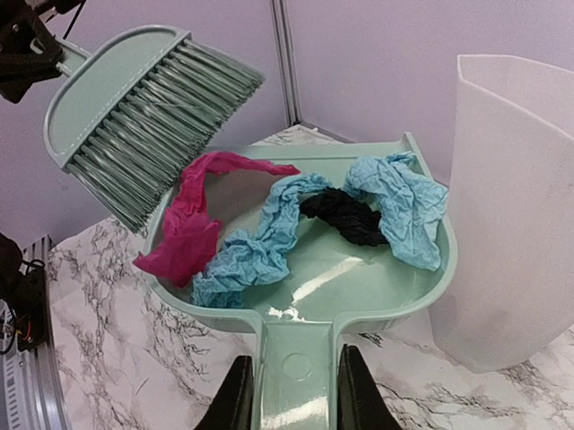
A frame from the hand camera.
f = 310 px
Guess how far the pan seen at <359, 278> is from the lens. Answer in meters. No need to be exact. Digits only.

0.14

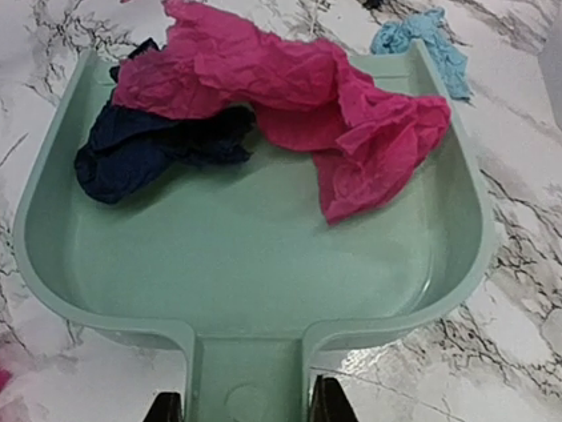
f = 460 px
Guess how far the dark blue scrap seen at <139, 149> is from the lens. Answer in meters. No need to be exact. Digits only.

0.14

